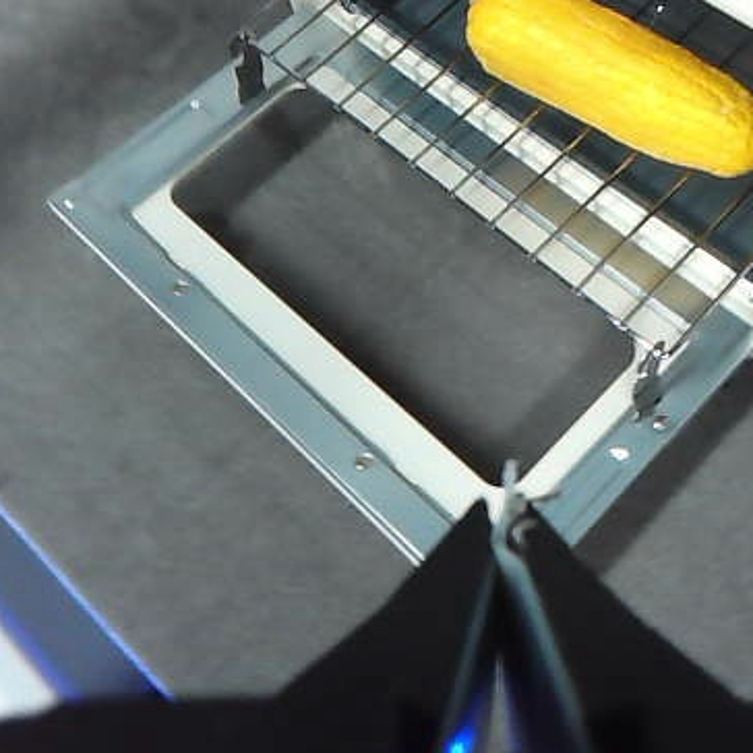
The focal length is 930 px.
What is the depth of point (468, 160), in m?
0.450
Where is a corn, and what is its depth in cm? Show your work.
Position in the image: (613, 67)
Endpoints: (595, 125), (645, 28)
Size in pixels = √((645 - 595)² + (125 - 28)²) = 109 px
Real size ≈ 4.1 cm
Depth = focal length × real size / size in pixels = 930 × 4.1 / 109 = 35.0 cm
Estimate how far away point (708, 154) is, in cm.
34.8
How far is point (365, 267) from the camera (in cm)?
47.0
